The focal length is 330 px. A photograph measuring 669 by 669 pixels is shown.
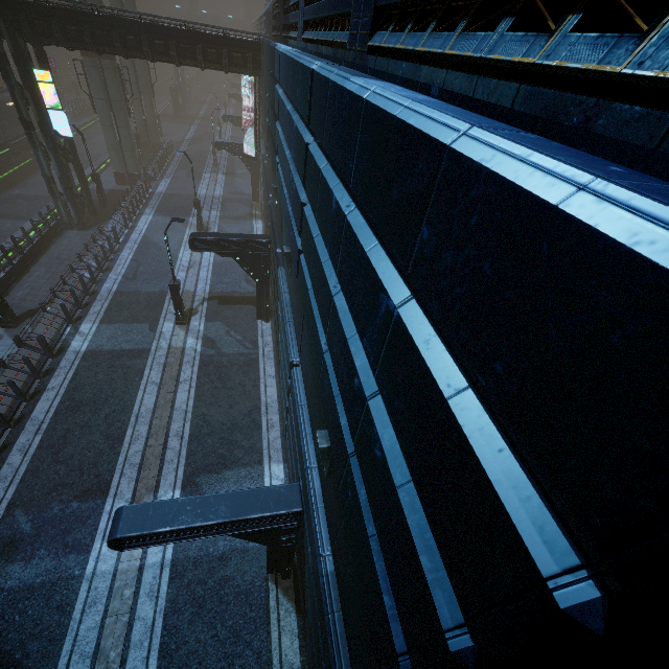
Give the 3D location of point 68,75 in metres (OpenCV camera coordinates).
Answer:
(-55.92, -54.38, 70.31)

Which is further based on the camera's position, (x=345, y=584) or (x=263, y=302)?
(x=263, y=302)

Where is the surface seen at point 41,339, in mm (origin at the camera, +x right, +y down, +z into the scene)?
(-12361, 198, 14102)

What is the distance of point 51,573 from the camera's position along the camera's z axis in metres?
9.34

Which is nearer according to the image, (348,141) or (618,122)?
(618,122)

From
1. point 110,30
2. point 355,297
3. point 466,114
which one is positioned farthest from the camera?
point 110,30

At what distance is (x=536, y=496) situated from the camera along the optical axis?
4.00 ft

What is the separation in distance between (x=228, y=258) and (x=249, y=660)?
68.2 feet

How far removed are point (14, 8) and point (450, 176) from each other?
26021 millimetres

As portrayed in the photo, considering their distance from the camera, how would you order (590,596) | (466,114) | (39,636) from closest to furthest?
(590,596)
(466,114)
(39,636)

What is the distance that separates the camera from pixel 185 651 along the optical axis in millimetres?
8539

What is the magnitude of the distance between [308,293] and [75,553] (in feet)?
35.8

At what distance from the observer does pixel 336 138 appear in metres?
3.54

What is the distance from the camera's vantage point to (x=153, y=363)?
1547 cm

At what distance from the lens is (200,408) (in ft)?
45.9

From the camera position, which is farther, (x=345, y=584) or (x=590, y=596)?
(x=345, y=584)

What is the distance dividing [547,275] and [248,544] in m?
12.1

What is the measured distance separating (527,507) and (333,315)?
9.35 ft

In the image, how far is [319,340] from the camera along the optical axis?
15.5ft

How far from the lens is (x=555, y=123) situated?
1.49 metres

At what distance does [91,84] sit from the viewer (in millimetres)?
25562

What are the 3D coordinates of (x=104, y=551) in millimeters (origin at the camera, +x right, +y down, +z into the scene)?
(-6810, 6408, 9883)

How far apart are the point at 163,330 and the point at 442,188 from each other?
18096 mm
